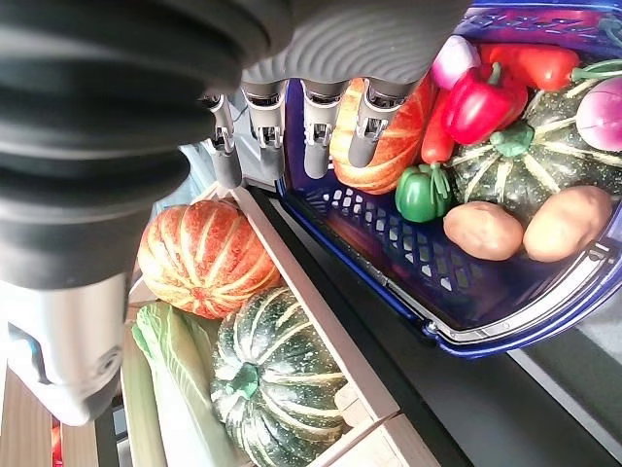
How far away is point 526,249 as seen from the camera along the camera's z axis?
36.2 cm

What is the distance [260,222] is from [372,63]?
1.313 ft

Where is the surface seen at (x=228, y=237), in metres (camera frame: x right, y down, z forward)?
(-0.100, -0.017, 0.447)

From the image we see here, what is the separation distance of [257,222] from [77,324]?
1.369 feet

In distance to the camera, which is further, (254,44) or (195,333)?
(195,333)

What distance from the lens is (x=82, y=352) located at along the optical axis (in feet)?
0.212

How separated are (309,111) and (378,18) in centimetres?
7.4

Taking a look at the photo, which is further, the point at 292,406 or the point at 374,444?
the point at 292,406

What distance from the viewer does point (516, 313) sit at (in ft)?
0.814

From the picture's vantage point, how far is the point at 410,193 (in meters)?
0.444

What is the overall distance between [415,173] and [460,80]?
0.123 meters

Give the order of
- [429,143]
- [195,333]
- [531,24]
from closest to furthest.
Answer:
1. [531,24]
2. [429,143]
3. [195,333]

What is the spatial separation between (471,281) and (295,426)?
0.264 metres

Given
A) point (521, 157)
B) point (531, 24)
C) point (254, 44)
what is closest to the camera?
point (254, 44)

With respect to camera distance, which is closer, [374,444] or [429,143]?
[374,444]

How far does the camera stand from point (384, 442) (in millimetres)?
279

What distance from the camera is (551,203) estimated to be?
33.3 cm

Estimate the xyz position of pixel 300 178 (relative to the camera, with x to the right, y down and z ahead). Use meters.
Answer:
(0.007, -0.130, 0.557)

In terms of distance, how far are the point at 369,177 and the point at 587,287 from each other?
303 millimetres

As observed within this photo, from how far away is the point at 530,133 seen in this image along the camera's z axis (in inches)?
14.40

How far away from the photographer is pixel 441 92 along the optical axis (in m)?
0.424

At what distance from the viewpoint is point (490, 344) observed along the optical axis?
262 mm

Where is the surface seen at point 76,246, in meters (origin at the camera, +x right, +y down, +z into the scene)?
(-0.036, -0.001, 0.051)
